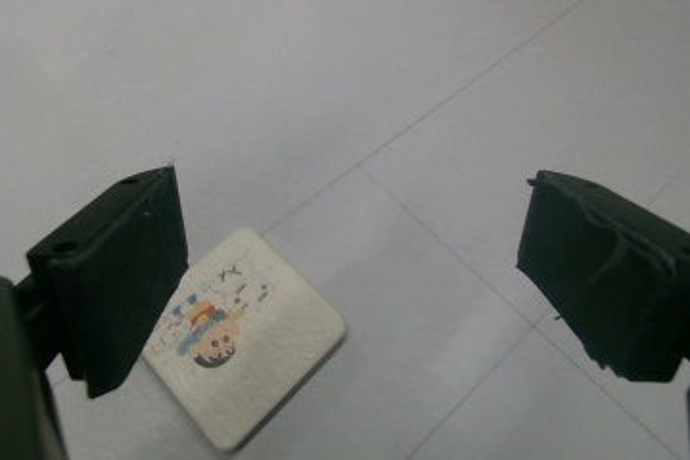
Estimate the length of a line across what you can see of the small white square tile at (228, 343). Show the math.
Physical span ~ 5.7 cm
Edges: (177, 397), (297, 273)
Apparent span = sqrt((297 - 177)**2 + (397 - 273)**2) = 173 px
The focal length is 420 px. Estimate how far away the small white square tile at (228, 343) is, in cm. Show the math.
Depth = focal length * physical span / apparent span = 420 * 5.7 / 173 = 13.8 cm
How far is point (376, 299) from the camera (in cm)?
15.1
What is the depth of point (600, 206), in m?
0.077
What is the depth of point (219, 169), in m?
0.180
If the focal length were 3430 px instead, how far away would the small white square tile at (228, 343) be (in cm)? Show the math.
Depth = focal length * physical span / apparent span = 3430 * 5.7 / 173 = 113.0 cm
